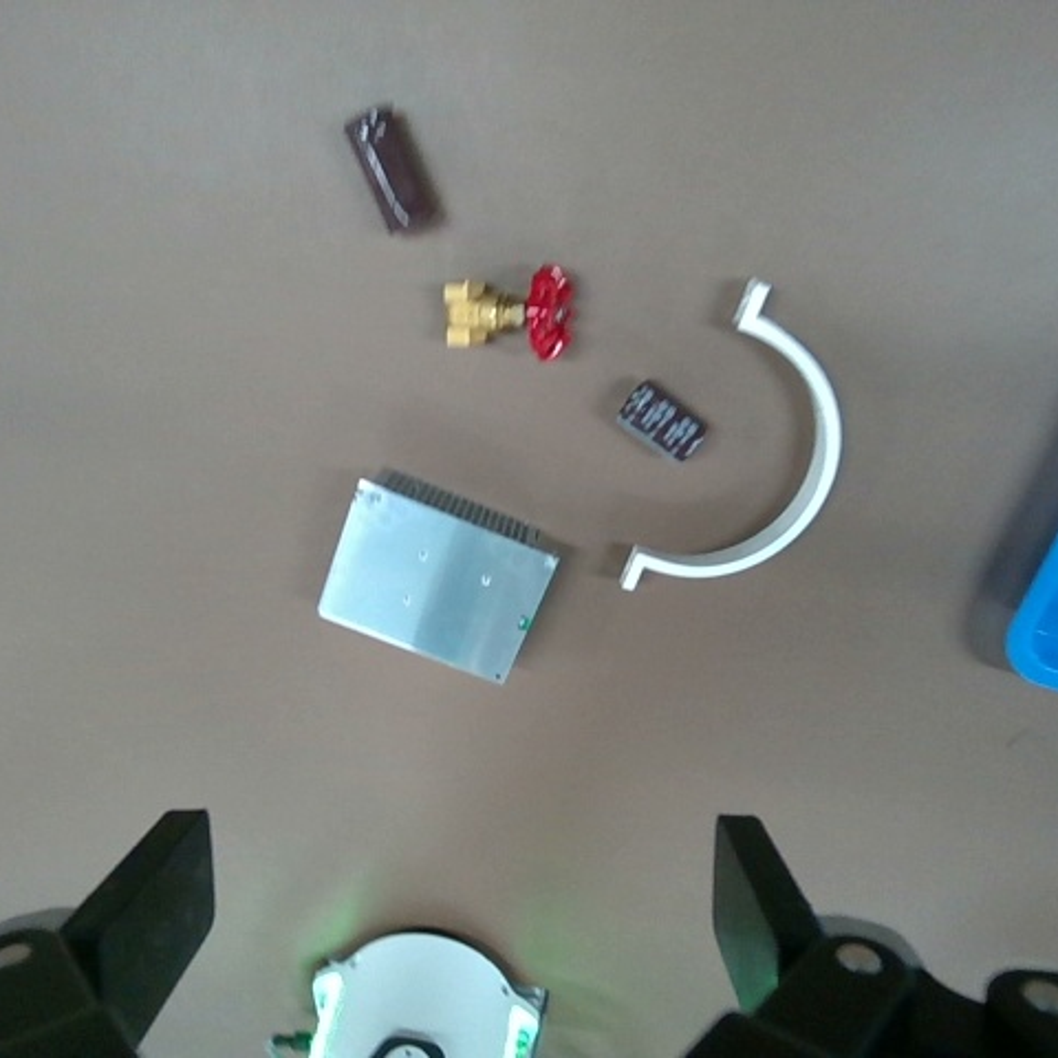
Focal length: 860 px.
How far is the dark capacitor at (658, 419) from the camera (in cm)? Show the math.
True size ~ 5.2 cm
Endpoints: (626, 396), (698, 448)
Apparent size = sqrt((698 - 626)**2 + (448 - 396)**2) = 89 px
Distance = focal length * true size / apparent size = 860 * 5.2 / 89 = 50.2 cm
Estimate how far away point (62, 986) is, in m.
0.098
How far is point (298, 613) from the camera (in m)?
0.593
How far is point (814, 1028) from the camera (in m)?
0.089
